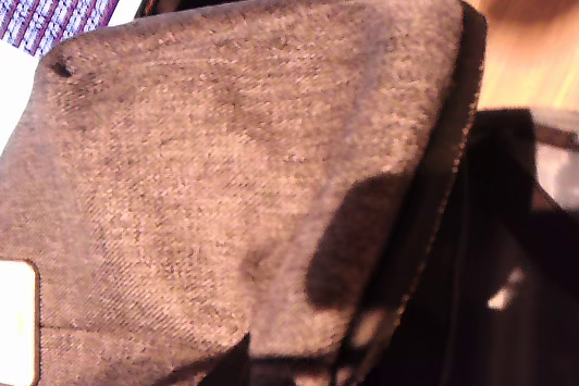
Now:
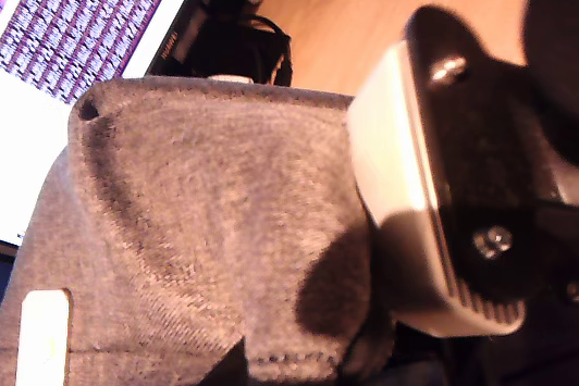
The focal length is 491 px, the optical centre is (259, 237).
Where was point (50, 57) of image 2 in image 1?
[26, 13]
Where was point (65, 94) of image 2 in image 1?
[43, 53]
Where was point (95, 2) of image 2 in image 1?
out of view
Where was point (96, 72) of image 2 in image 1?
[75, 29]
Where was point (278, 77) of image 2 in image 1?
hidden
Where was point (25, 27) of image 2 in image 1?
out of view
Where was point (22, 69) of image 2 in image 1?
out of view
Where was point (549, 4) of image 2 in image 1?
moved
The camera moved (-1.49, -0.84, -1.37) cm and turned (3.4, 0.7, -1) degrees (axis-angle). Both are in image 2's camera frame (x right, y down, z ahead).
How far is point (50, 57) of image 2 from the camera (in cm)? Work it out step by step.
Match in image 1: (26, 13)
Lens distortion: small
Corrected for the turn = (26, 13) rotated by (-3.4, -0.7, 1) degrees = (28, 42)
Shift in x = 28 - 50 = -22 px
Pixels from centre = 28 - 259 = -231 px
Depth = (focal length · move right - pixels from centre · move ahead) / shift = (491 · (-1.49) - (-231) · (-1.37)) / (-22) = (-731.59 - 316.47) / (-22) = -1048.06 / (-22) = 47.6 cm
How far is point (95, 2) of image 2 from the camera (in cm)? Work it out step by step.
Match in image 1: out of view, so can't triangulate
Estimated depth ≈ 48.1 cm
